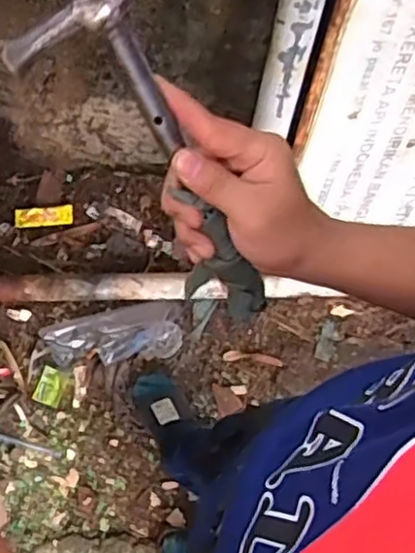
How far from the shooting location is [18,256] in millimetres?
1415

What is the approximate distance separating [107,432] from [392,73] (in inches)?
32.73

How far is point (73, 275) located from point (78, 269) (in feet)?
0.061

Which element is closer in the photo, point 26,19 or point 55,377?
point 26,19

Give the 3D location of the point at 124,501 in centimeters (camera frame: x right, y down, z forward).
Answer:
(-17.0, 46.6, 133.1)

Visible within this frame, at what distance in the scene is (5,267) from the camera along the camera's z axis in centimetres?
140.6

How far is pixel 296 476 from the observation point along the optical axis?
1.268ft

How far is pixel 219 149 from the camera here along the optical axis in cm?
41.1

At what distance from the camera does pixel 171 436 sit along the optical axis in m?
1.328

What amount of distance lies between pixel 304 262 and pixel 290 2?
579mm

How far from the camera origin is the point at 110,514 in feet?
4.312

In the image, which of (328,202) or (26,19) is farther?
(328,202)

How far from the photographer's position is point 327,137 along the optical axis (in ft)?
3.778

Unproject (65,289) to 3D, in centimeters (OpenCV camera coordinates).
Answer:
(-29.3, 2.6, 136.3)

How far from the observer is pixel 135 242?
4.792 ft

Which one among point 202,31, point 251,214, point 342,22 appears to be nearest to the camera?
point 251,214

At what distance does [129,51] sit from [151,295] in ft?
3.413

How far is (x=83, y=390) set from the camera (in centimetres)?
139.1

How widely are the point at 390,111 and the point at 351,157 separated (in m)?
0.094

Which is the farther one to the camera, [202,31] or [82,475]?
[82,475]

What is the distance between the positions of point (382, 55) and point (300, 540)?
853mm

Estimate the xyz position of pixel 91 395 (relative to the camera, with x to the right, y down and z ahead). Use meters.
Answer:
(-0.246, 0.253, 1.386)

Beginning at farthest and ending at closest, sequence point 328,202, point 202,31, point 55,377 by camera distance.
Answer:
point 55,377
point 328,202
point 202,31
